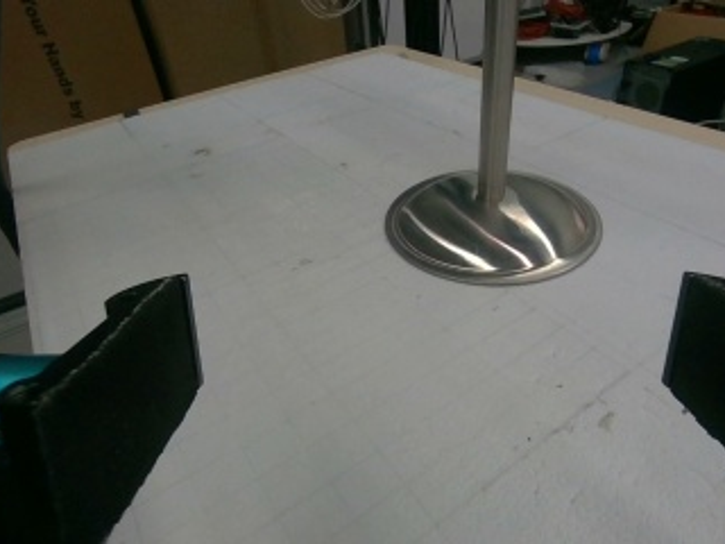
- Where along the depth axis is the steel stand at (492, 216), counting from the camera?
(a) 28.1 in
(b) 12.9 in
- b
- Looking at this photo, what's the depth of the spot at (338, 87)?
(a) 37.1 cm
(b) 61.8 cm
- b
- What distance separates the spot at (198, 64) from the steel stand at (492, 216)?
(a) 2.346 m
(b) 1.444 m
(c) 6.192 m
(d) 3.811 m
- b
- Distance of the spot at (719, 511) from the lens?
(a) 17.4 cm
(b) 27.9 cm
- a
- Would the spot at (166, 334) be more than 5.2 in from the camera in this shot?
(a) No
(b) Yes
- a
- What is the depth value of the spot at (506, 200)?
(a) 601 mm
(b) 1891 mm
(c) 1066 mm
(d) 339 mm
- d
